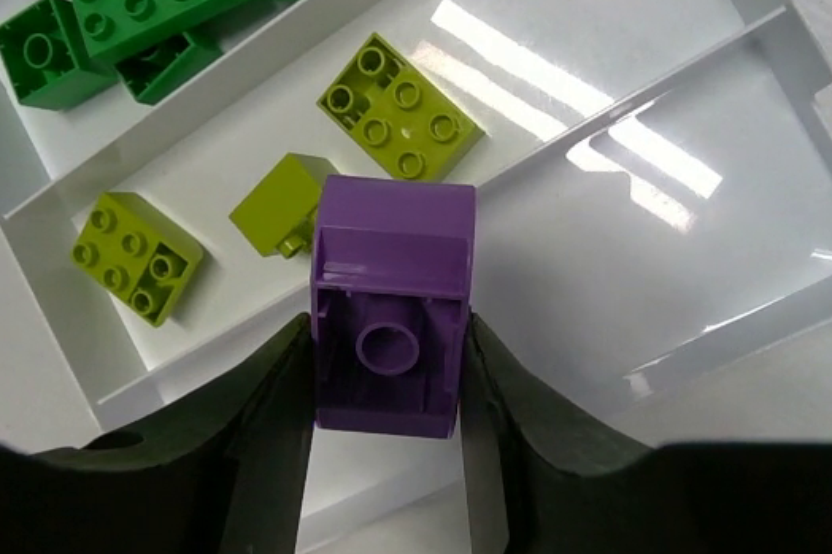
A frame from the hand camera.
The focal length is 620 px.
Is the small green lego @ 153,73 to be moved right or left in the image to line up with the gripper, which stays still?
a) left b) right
b)

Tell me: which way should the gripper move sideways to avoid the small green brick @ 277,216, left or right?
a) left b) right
b)

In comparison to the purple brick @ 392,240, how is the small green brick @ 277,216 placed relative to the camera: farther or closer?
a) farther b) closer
a)

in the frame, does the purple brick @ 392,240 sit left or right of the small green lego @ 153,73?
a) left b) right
b)

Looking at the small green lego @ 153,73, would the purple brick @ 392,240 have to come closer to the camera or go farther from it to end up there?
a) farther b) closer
a)

